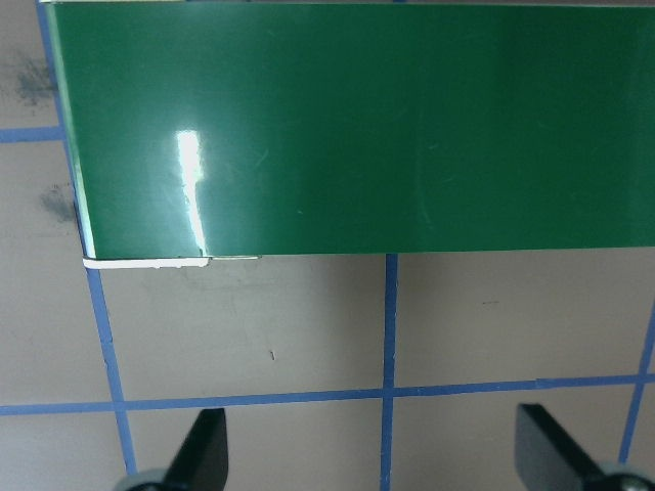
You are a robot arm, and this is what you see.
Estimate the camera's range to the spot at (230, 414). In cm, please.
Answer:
Approximately 43.1 cm
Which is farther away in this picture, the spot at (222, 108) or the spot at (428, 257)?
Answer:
The spot at (428, 257)
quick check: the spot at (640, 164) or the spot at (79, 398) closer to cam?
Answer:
The spot at (640, 164)
